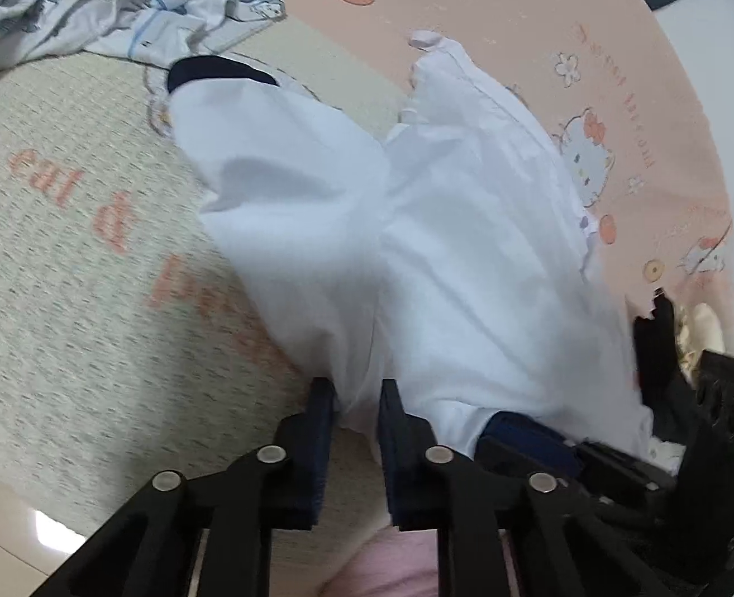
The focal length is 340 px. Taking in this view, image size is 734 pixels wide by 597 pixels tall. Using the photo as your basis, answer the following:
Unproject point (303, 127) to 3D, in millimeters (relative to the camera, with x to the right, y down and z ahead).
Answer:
(-28, -78, 141)

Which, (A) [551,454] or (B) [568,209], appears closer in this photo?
(A) [551,454]

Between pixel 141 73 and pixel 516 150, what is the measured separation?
39.9 cm

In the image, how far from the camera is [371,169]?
165mm

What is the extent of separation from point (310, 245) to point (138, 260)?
65 millimetres

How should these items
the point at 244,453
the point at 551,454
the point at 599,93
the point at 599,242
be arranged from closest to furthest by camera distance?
1. the point at 244,453
2. the point at 551,454
3. the point at 599,93
4. the point at 599,242

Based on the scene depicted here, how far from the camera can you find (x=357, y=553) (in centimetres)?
10.7

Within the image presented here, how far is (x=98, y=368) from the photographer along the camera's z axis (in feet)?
0.25

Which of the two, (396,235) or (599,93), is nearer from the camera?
(396,235)

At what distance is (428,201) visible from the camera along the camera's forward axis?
0.592ft

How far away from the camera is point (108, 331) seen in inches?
3.27

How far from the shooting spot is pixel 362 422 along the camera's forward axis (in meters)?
0.12

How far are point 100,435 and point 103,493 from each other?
0.058 feet

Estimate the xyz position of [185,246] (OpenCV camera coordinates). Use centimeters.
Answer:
(-6.4, -1.8, 10.9)

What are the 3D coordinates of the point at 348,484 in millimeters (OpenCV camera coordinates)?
(-6, 70, 115)

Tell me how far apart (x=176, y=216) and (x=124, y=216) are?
0.067ft

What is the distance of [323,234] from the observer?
0.14m

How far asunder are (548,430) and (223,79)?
23.8cm

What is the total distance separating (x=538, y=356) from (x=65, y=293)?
23.2cm

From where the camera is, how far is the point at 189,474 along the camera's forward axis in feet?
0.27

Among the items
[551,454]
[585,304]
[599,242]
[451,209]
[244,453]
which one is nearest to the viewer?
[244,453]

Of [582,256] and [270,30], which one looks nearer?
[270,30]

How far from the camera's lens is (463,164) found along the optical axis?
22.2cm
